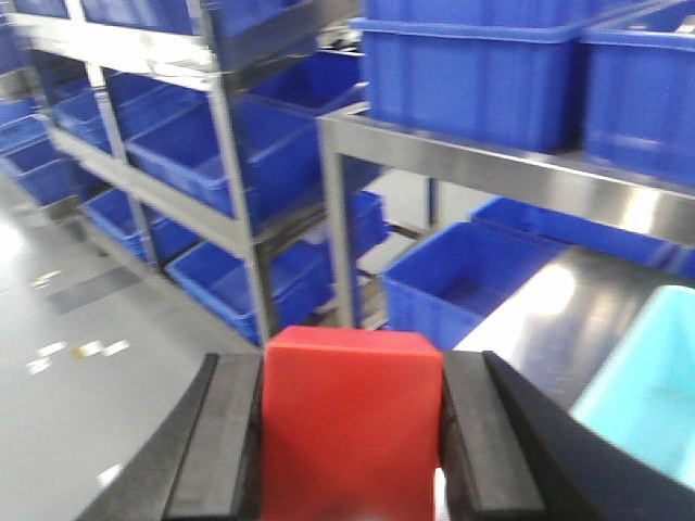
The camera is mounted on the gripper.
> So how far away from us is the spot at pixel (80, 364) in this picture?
1.723 meters
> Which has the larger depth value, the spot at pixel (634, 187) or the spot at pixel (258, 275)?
The spot at pixel (258, 275)
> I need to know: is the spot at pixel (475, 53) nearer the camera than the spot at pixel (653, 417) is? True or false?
False
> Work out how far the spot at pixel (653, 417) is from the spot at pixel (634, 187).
0.281 meters
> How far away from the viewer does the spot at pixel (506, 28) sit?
0.679 meters
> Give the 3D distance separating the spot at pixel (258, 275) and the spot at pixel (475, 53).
0.750 meters
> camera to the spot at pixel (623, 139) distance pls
0.661 meters
